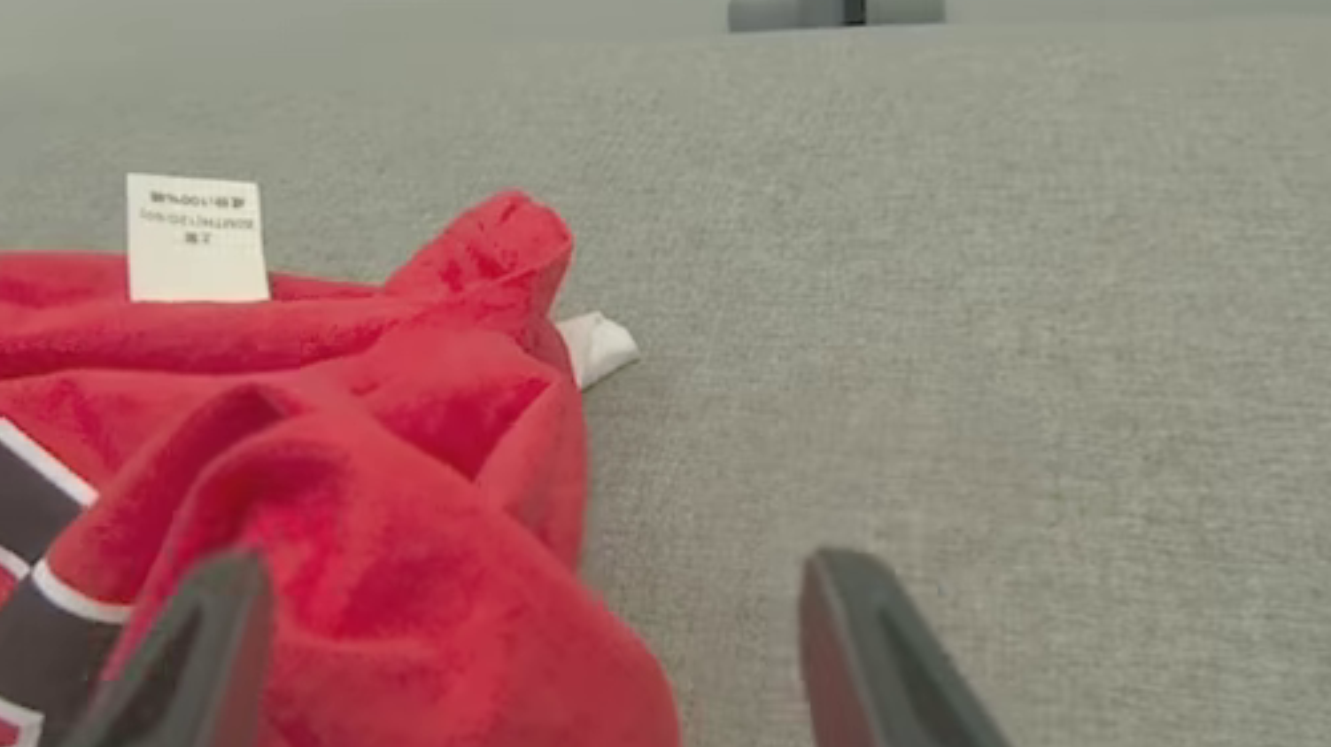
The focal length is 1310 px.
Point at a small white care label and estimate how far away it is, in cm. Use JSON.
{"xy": [187, 211], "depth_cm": 24.4}
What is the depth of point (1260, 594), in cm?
19.9
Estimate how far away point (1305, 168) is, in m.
0.280
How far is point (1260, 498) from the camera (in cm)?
21.2
